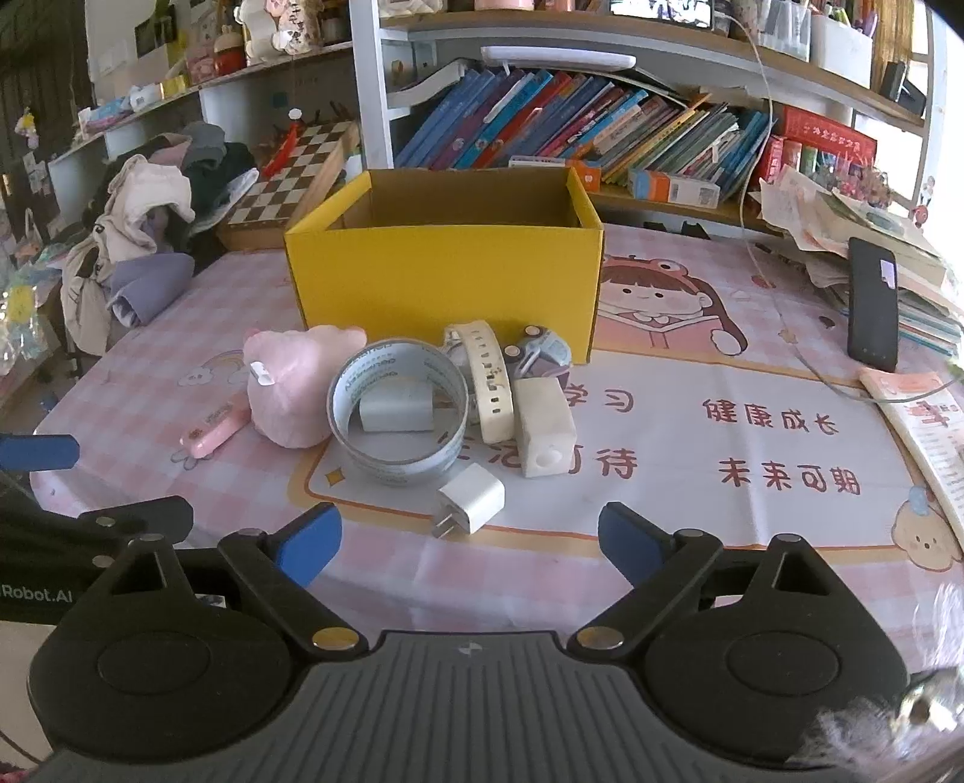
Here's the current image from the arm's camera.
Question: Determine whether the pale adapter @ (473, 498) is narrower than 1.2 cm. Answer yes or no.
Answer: no

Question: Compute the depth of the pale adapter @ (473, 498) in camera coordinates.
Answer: around 0.236 m

